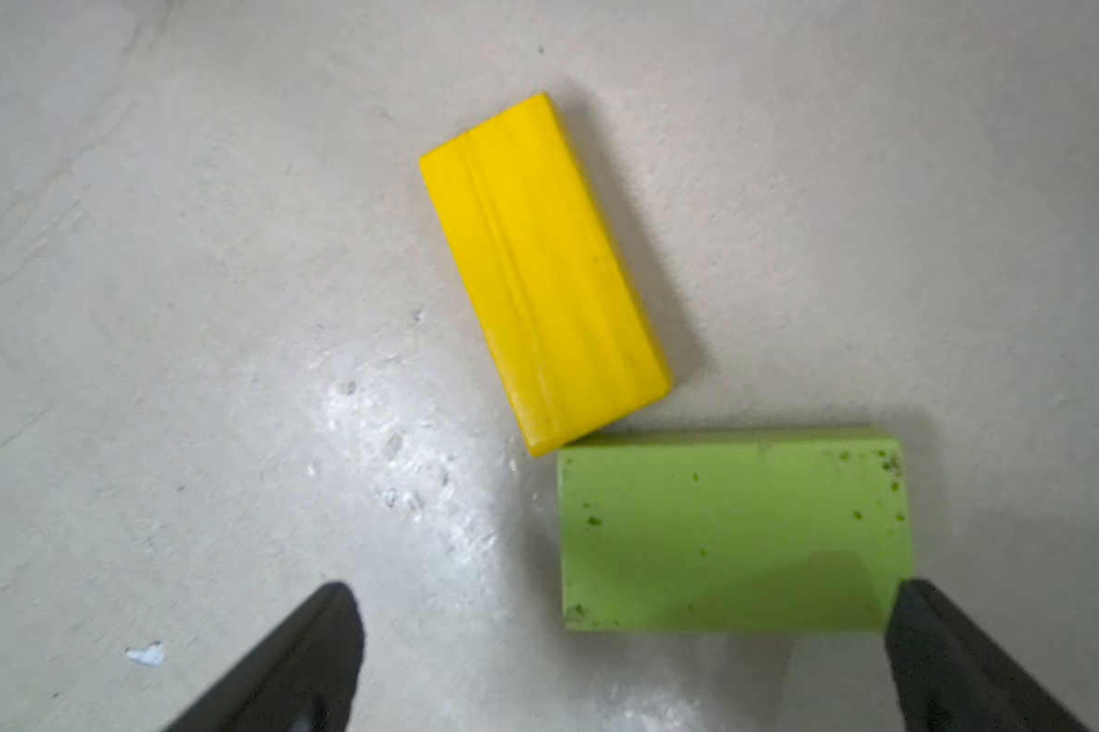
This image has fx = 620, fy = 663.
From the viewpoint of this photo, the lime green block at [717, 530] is 10.9 centimetres away.
